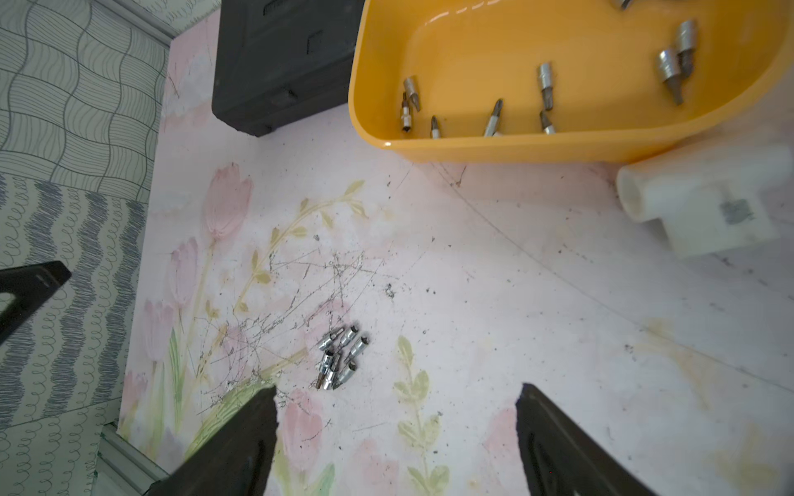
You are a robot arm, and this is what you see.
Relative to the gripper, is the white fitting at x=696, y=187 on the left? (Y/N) N
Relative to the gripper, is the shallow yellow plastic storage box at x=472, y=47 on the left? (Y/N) N
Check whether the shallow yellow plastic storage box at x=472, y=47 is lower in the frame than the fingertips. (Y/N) N
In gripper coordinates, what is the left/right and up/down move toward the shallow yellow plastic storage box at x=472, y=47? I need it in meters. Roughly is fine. right 0.07 meters and up 0.12 meters
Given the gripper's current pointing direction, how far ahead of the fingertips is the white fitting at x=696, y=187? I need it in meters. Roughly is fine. 0.08 meters
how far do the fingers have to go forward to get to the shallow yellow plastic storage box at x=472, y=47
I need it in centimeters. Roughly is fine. 24 centimeters
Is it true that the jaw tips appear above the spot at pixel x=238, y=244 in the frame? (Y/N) N
